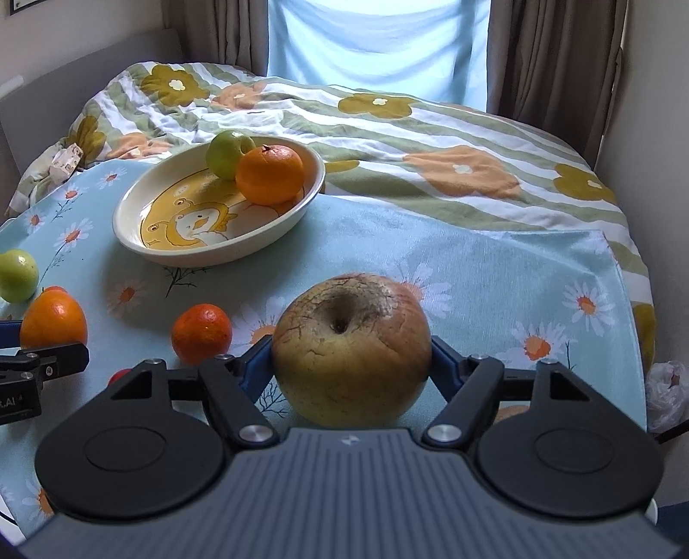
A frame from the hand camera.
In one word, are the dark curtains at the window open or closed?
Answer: Open
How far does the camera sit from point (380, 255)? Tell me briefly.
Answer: 24.8 cm or so.
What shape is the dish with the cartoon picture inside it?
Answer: The dish is round.
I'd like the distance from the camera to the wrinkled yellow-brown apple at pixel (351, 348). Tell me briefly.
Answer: Close to 10.4 cm.
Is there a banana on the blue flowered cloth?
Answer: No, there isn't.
